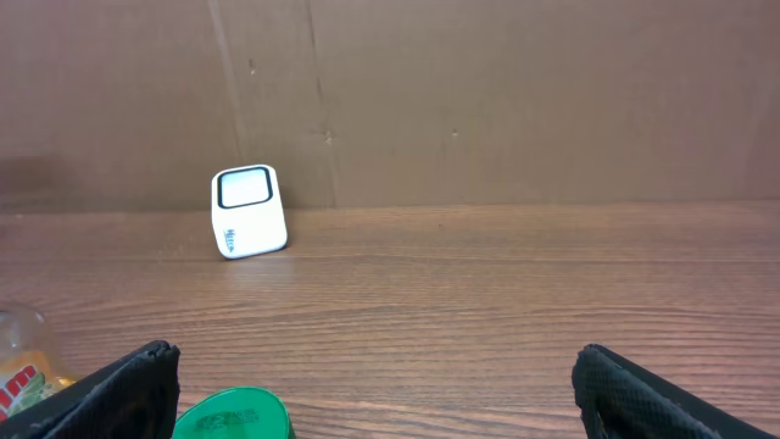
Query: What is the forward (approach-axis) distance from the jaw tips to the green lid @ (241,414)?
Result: 0.073 m.
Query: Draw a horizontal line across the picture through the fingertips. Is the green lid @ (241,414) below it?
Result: Yes.
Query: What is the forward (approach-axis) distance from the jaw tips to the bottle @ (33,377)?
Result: 0.095 m.
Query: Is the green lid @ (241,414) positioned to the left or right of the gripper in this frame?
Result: Left.
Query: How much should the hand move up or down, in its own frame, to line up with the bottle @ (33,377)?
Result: 0.107 m down.
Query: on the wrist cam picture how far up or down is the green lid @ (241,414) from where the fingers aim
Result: 0.109 m down.
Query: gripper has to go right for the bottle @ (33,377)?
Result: No.
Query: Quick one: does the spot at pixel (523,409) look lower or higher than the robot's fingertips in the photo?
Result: Lower.
